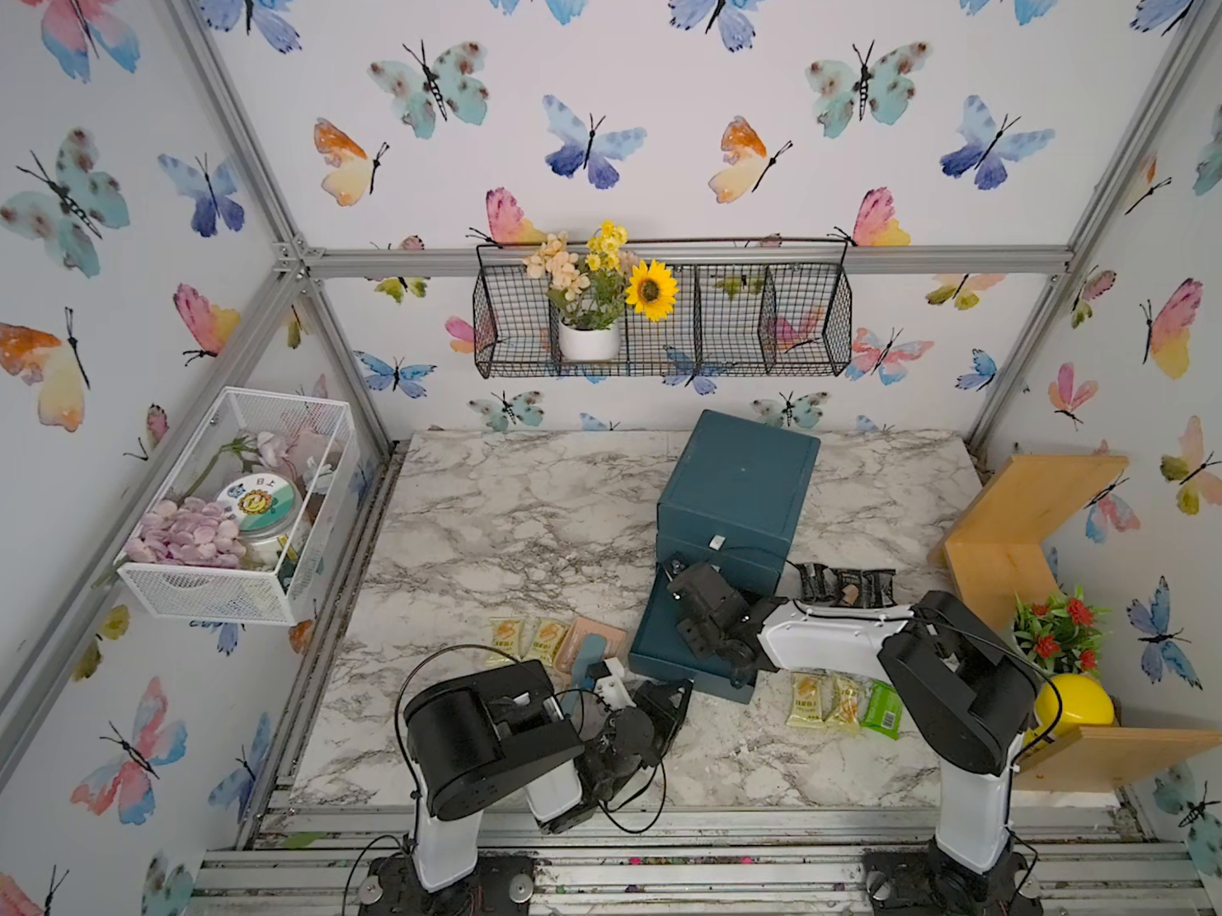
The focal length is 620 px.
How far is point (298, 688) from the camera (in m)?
0.97
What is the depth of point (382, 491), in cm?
119.9
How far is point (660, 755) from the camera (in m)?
0.82
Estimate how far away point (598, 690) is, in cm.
84.0
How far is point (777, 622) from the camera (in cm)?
67.3
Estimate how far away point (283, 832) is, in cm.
82.2
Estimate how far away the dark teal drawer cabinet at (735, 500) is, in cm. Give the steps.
True size ≈ 19.3 cm
Opposite edges: (668, 478), (802, 521)
Size in pixels = √((802 - 668)² + (521 - 478)²) = 141 px
Depth = focal length × true size / size in pixels = 620 × 19.3 / 141 = 84.9 cm
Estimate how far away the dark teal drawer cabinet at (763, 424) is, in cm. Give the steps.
True size ≈ 17.3 cm
Opposite edges: (707, 409), (819, 439)
Size in pixels = √((819 - 707)² + (439 - 409)²) = 116 px
Depth = focal length × true size / size in pixels = 620 × 17.3 / 116 = 92.5 cm
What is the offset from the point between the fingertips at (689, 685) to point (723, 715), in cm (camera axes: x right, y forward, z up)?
4.9, 0.6, -4.5
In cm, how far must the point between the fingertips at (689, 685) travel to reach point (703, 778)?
12.3
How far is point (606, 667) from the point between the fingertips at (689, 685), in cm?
12.5
